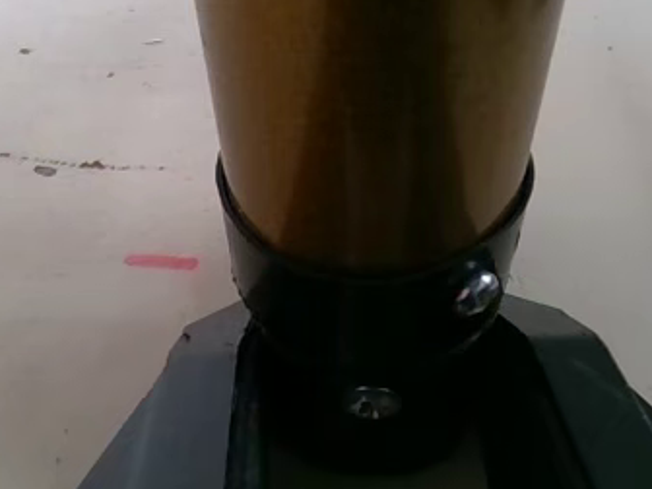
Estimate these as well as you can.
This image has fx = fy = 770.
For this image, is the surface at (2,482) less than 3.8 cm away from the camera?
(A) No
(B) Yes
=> A
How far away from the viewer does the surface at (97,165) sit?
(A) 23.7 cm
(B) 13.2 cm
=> B
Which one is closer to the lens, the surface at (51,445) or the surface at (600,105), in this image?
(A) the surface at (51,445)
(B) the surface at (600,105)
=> A
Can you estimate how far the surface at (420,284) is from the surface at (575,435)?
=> 1.8 cm
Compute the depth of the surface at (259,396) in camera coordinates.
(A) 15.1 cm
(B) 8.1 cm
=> B
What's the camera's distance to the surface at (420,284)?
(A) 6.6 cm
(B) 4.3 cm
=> A
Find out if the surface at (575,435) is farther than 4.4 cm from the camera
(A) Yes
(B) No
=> A
